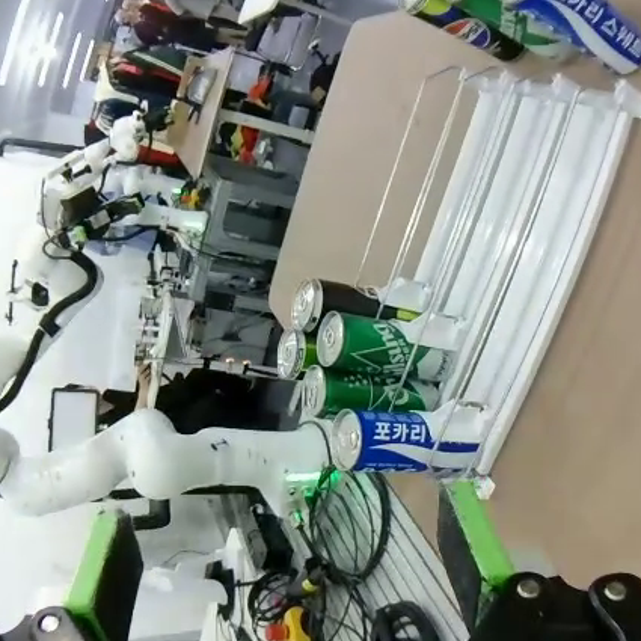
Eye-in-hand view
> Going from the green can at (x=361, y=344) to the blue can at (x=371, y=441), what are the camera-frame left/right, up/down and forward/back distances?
0.5 centimeters right / 7.8 centimeters down / 5.4 centimeters back
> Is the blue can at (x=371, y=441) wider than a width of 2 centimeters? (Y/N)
Y
